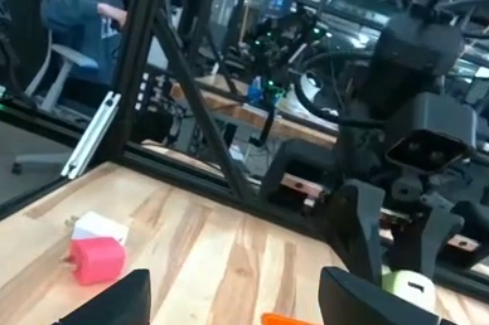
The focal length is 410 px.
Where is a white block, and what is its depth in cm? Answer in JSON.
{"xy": [95, 226], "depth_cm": 42.3}
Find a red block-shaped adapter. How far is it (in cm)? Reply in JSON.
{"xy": [97, 253], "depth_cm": 36.8}
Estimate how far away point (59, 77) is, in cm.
196.6
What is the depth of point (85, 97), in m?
2.058
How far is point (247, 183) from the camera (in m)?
0.645
